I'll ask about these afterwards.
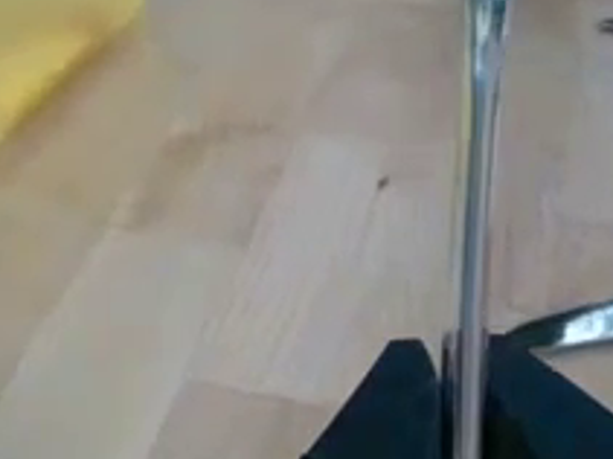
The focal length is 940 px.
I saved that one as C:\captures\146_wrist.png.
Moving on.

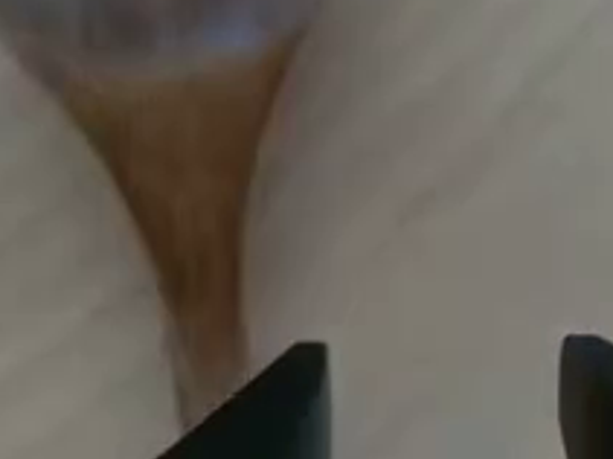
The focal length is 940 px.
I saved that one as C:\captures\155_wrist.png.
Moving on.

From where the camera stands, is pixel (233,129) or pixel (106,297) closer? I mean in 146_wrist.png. pixel (106,297)
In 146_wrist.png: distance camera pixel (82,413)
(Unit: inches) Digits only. 9.8
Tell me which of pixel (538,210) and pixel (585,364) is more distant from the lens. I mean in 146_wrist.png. pixel (538,210)
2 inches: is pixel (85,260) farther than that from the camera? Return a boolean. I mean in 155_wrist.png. True
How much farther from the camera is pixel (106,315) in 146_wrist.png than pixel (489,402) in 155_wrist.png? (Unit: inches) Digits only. 5.7
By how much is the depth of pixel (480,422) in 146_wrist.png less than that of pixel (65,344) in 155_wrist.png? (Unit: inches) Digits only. 1.3
